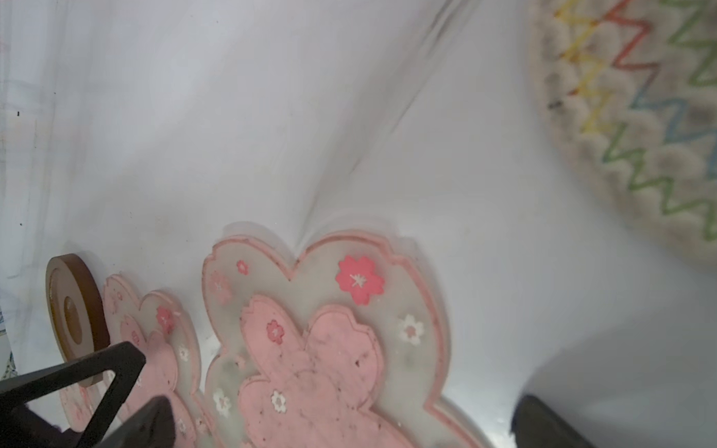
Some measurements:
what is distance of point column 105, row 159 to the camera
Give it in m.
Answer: That's 0.224 meters.
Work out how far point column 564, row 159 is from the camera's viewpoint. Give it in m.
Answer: 0.084 meters, roughly.
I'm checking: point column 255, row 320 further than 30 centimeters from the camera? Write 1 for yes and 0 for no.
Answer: 0
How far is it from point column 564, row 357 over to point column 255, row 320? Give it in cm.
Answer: I get 12.1 centimeters.
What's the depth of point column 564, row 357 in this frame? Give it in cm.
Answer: Depth: 9.1 centimeters.
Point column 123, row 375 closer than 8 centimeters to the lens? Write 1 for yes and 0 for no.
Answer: 0
